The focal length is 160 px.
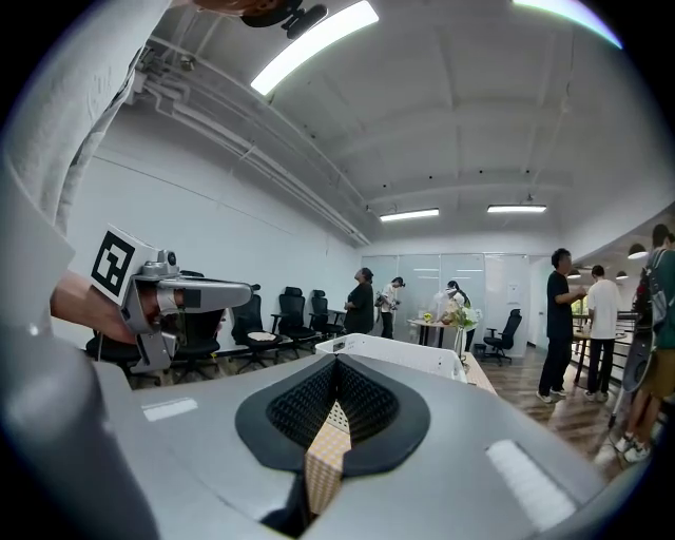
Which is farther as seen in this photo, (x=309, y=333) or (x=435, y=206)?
(x=435, y=206)

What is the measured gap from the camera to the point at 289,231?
111.93 inches

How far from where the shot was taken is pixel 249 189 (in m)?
2.160

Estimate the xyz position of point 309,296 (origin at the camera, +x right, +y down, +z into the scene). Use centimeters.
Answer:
(-58.2, 51.5, 321.3)

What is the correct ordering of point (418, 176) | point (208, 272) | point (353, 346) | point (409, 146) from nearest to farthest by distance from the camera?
1. point (353, 346)
2. point (208, 272)
3. point (409, 146)
4. point (418, 176)

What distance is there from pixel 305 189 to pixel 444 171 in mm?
2755

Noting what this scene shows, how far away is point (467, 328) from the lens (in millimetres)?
827

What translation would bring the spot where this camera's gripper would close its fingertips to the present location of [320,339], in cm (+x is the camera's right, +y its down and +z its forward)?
(-38.3, 141.7, 321.2)

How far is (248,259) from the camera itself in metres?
2.209

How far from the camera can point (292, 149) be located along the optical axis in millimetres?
2082

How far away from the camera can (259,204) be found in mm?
2339

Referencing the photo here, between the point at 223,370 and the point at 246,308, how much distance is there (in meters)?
0.854

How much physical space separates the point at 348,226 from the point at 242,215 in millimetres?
2175

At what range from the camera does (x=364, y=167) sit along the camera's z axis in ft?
9.543

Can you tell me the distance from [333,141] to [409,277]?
342.4 centimetres

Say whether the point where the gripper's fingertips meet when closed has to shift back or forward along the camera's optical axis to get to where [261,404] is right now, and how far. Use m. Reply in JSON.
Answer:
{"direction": "back", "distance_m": 0.049}

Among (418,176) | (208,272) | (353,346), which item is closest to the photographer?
(353,346)

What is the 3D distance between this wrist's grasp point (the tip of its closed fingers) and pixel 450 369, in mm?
485

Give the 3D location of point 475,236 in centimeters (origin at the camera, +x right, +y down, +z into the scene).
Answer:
(322.0, -82.5, 302.1)

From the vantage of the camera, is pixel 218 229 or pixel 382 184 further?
pixel 382 184

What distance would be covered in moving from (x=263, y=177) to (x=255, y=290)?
1889 mm

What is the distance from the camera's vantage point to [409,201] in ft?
11.815

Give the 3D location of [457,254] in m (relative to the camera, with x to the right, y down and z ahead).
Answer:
(2.805, -0.404, 3.233)

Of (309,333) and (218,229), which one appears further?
(309,333)

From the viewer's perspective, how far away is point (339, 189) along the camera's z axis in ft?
10.134

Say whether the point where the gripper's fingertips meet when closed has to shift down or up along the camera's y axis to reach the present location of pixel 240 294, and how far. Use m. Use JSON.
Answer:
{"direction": "up", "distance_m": 0.027}

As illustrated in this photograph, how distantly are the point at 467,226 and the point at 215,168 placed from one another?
5.080 meters
